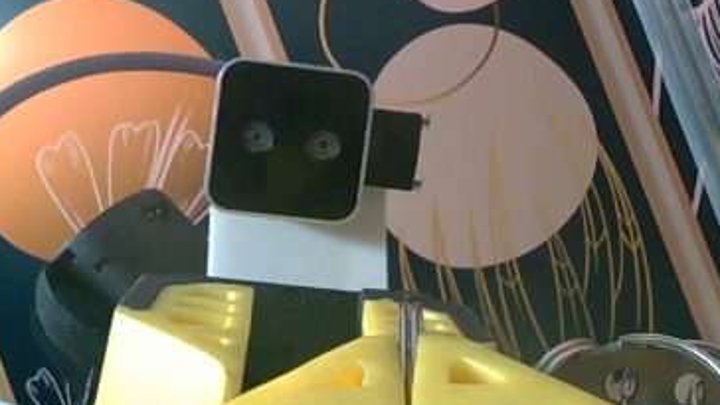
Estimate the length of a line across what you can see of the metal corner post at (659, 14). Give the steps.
Physical size ≈ 5.1 cm
Edge pixels: (643, 21), (689, 4)
Apparent size = √((689 - 643)² + (21 - 4)²) = 49 px
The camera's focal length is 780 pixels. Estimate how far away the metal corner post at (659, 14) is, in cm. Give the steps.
Depth = focal length · physical size / apparent size = 780 · 5.1 / 49 = 81.2 cm
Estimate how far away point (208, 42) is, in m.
0.780
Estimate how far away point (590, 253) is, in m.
0.827
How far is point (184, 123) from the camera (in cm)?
77.0
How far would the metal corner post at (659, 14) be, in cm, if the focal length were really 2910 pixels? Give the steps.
Depth = focal length · physical size / apparent size = 2910 · 5.1 / 49 = 302.9 cm
